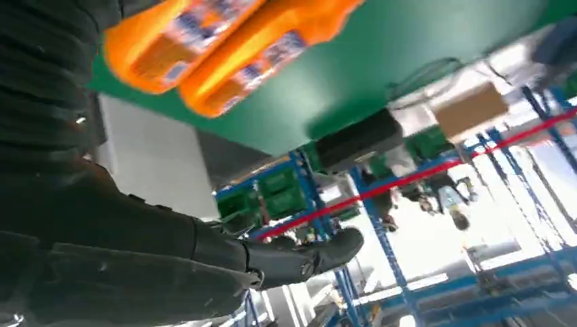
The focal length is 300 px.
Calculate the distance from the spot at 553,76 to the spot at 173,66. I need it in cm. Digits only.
104.1
